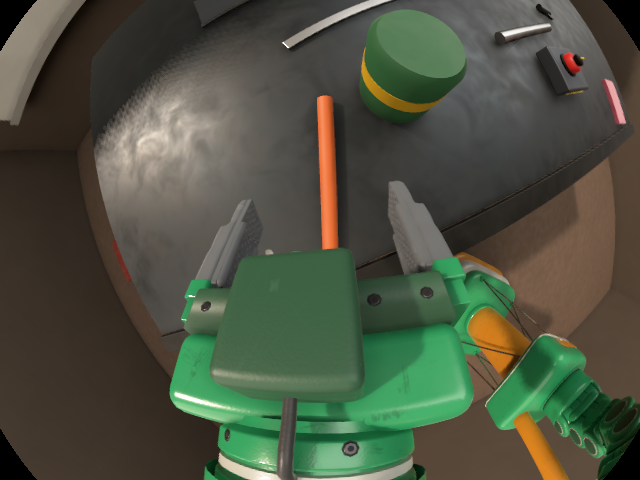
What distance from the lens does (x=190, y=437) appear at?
128.5cm

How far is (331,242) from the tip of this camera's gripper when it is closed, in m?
0.121

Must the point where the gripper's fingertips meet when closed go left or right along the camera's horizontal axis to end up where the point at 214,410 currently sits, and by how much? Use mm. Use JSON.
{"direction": "left", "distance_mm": 31}

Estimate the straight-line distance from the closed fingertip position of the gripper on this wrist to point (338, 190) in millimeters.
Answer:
131

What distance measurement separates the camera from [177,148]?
0.285 metres

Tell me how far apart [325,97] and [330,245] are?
7.33 inches

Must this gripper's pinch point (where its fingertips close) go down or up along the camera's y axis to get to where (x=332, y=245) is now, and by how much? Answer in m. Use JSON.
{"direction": "down", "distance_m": 0.031}

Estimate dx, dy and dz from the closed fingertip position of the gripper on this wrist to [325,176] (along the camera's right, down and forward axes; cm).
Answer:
(0.5, -5.1, 10.2)

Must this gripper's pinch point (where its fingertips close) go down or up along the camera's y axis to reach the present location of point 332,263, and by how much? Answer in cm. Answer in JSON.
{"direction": "down", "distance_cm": 3.0}

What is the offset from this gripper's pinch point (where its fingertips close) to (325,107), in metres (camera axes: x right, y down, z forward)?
(0.006, -0.138, 0.084)

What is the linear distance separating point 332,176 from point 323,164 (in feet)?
0.059

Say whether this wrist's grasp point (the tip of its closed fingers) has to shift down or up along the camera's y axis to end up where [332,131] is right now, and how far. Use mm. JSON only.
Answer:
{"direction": "up", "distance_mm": 108}

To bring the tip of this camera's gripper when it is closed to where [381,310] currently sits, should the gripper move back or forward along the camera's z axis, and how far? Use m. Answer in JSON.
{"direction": "back", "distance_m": 0.092}

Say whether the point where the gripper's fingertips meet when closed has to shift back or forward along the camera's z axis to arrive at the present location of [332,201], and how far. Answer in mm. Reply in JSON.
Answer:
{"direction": "forward", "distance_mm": 109}

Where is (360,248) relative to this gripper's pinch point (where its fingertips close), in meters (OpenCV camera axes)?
(0.052, 0.035, 0.136)

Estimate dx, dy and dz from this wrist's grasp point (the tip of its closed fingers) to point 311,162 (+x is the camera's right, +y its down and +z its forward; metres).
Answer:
(-0.012, -0.075, 0.119)

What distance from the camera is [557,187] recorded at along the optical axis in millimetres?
225

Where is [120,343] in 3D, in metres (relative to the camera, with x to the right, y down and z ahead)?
(-1.695, 0.880, 1.215)

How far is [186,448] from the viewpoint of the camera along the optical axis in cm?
115.8

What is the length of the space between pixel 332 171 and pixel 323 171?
0.42 inches
